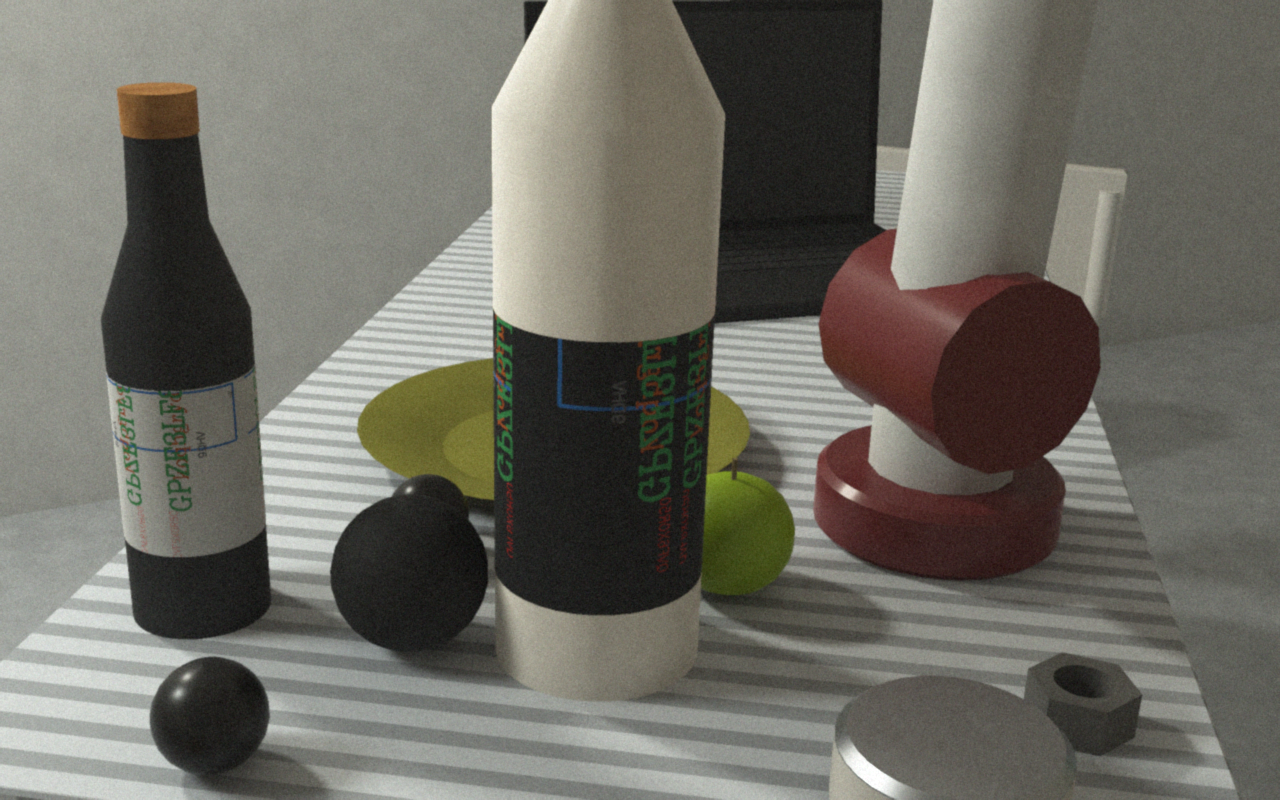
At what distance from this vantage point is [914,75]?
3418mm

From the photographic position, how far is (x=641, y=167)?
516 mm

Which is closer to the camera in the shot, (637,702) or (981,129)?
(637,702)

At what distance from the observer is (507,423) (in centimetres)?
57.0

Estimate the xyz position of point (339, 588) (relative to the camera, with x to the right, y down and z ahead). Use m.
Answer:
(-0.124, 0.078, 0.601)

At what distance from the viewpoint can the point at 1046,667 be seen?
0.59 meters

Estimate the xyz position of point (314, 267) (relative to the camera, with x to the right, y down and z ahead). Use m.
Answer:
(-0.656, -0.267, 2.938)

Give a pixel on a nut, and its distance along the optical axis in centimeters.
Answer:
(1086, 701), 56.8 centimeters

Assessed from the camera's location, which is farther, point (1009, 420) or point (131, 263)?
point (1009, 420)

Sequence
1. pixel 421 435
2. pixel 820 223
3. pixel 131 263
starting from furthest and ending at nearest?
pixel 820 223
pixel 421 435
pixel 131 263

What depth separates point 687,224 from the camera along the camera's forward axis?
1.752 ft

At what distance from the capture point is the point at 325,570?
0.69m

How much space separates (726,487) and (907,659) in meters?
0.11

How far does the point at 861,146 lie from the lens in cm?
128.1

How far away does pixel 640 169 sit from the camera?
516mm

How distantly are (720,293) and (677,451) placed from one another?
0.53m

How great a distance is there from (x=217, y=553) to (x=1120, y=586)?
0.42m

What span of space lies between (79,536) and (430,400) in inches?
84.08
